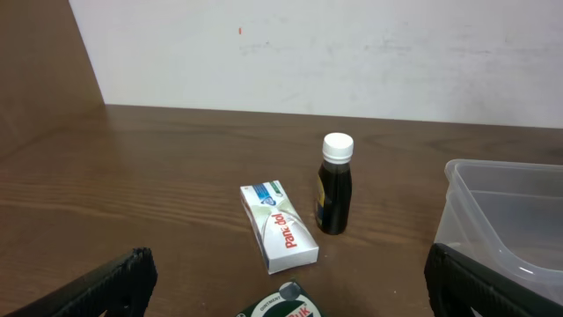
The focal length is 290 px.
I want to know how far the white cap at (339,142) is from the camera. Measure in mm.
Estimated at 276 mm.
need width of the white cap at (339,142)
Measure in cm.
Close to 2.8 cm.
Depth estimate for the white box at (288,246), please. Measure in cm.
Depth: 27.4 cm.
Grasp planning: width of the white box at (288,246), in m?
0.049 m or so.
